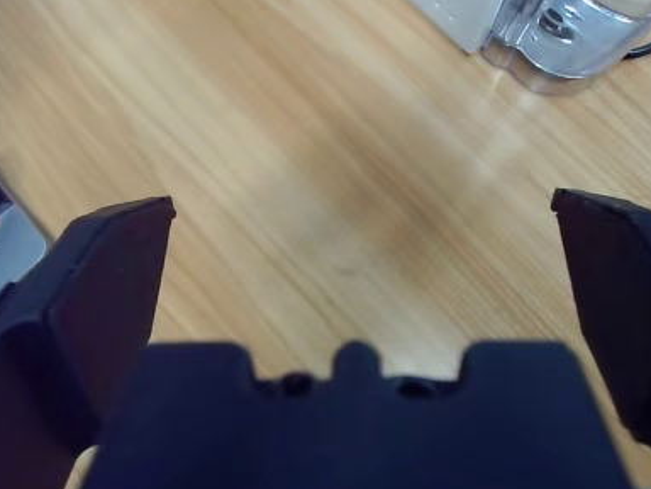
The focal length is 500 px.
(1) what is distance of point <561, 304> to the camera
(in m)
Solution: The depth is 0.286 m.
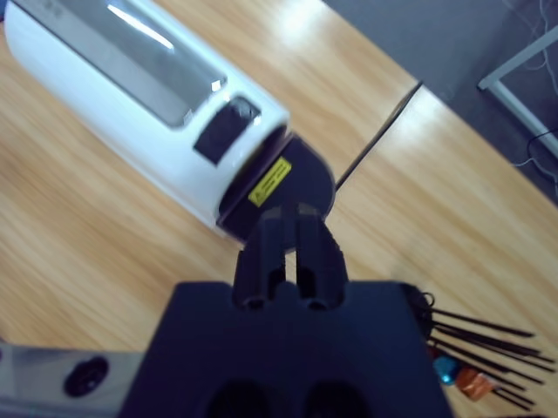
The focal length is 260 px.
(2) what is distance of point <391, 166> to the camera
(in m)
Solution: The depth is 0.424 m.
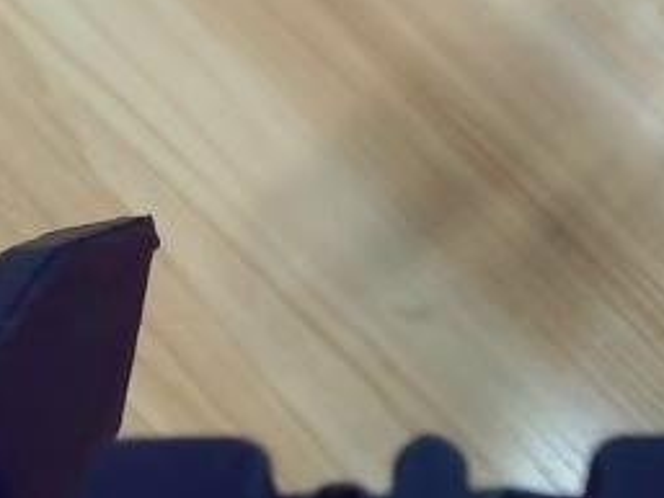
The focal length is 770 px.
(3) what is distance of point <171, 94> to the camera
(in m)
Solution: The depth is 0.286 m.
